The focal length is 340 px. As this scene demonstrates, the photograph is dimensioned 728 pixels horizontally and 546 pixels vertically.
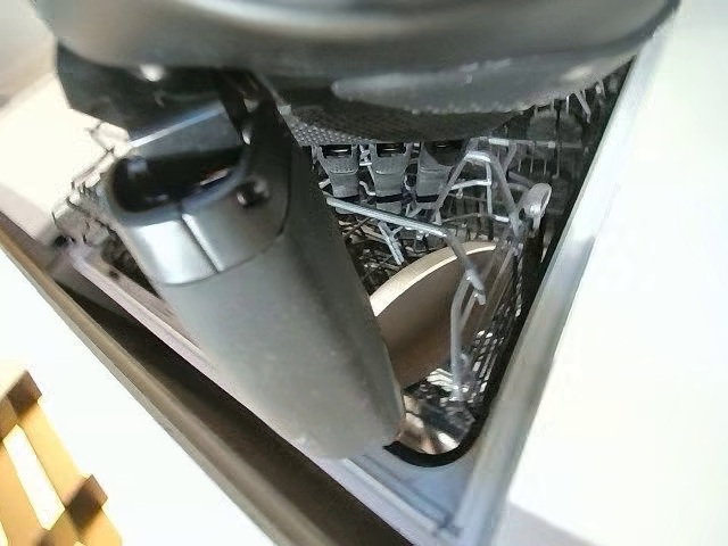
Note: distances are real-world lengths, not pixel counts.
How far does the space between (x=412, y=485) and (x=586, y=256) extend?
15.8 centimetres

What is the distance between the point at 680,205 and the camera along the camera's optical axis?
0.671 ft

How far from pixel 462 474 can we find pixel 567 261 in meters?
0.134

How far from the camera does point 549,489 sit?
0.134 metres

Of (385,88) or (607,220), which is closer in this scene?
(385,88)

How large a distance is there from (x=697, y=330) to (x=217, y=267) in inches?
8.10

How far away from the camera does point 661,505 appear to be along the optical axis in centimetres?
12.1

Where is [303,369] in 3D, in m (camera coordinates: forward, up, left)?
(0.070, -0.017, 0.012)

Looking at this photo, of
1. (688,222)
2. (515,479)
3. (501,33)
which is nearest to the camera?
(501,33)

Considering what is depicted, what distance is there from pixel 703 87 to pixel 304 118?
0.380 meters

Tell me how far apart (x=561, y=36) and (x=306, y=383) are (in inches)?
2.77

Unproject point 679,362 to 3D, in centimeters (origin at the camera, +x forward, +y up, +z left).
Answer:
(15.0, -3.5, -13.9)

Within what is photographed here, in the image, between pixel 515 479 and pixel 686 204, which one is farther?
pixel 686 204

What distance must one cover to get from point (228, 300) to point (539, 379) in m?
0.156

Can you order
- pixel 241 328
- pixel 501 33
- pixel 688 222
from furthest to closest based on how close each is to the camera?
1. pixel 688 222
2. pixel 241 328
3. pixel 501 33

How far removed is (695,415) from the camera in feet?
0.444

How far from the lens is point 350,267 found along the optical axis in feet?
0.243

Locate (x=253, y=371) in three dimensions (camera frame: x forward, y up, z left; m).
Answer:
(0.070, -0.018, 0.022)

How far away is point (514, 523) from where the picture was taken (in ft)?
0.427

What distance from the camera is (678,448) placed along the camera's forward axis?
130 mm

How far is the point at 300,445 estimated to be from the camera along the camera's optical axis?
0.092 metres

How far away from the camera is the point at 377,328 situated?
8.4 cm

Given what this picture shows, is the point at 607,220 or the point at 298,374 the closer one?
the point at 298,374
